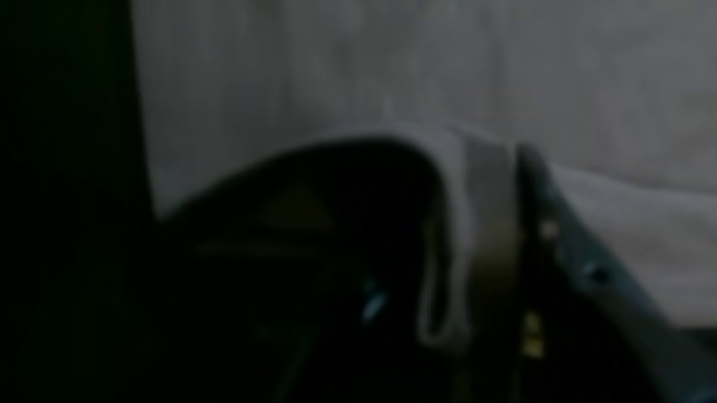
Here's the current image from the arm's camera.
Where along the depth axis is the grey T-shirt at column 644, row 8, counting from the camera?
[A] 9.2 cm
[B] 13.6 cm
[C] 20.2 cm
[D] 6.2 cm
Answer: [C] 20.2 cm
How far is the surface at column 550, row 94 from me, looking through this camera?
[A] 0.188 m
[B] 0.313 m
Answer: [A] 0.188 m
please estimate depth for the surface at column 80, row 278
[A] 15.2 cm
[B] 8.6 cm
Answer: [A] 15.2 cm
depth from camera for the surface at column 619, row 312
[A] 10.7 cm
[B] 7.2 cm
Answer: [B] 7.2 cm
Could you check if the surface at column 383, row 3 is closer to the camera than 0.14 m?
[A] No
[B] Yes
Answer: [A] No
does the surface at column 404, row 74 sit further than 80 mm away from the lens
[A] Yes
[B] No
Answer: [A] Yes
